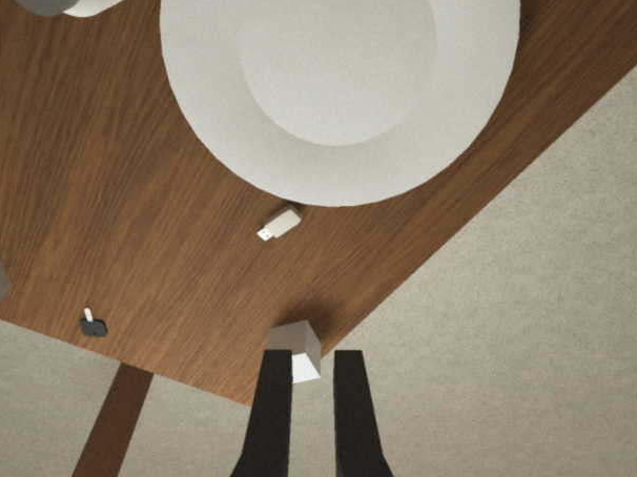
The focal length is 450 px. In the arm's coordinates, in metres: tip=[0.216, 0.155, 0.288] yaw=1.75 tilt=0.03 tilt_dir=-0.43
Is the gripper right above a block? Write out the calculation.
Block: at (301, 347)
Where the gripper would land: (322, 47)
Gap right in the picture ≈ -0.017 m
Gap up in the picture ≈ -0.299 m
Picture right, in the arm's axes = (cos(yaw), sin(yaw)) = (cos(1.75), sin(1.75)) = (-0.178, 0.984)
Picture up, in the arm's axes = (-sin(yaw), cos(yaw)) = (-0.984, -0.178)
Move = gap right × picture right + gap up × picture up = -0.017 × (-0.178, 0.984) + (-0.299) × (-0.984, -0.178) = (0.297, 0.036) m
New position = tip + move = (0.216, 0.155) + (0.297, 0.036) = (0.513, 0.191) m
Distance to move = √(0.297² + 0.036²) = 0.299 m
Lined up (within 0.02 m)? 0.299 ≥ 0.02, so no
